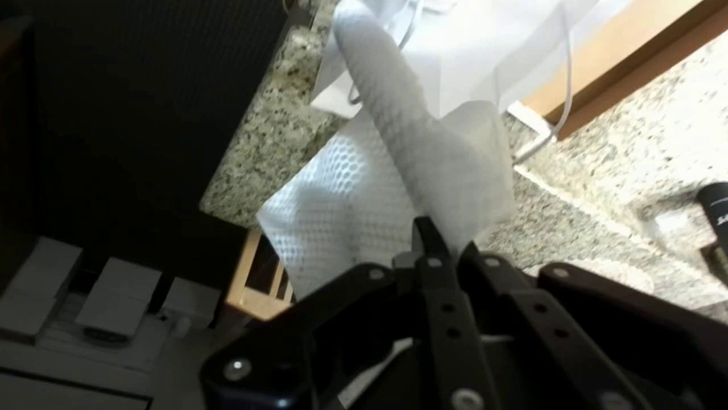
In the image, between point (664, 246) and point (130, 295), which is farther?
point (130, 295)

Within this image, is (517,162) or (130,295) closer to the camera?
(517,162)

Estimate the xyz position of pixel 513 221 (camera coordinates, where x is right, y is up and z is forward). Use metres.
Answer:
(0.294, -0.032, 0.838)

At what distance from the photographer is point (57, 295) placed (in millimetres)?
2898

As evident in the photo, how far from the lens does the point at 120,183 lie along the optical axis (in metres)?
2.39

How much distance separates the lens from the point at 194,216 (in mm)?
2580

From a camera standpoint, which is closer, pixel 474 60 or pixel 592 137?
pixel 474 60

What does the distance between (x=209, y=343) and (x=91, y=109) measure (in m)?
1.97

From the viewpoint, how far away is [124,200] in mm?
2516

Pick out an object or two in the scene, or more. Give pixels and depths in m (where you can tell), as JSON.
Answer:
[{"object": "napkin", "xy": [347, 210]}, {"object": "bag", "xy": [472, 62], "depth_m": 0.406}]

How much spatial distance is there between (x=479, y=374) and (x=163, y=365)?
353.2 cm

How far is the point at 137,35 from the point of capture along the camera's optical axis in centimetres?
167.0

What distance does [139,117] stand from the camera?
6.520 feet

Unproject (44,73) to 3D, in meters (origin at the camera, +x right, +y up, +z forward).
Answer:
(-1.424, 0.584, 1.846)

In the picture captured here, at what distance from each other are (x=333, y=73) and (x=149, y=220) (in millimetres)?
2688

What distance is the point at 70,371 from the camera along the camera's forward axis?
2847 mm

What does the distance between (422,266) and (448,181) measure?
0.138 ft

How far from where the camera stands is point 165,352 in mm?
3100
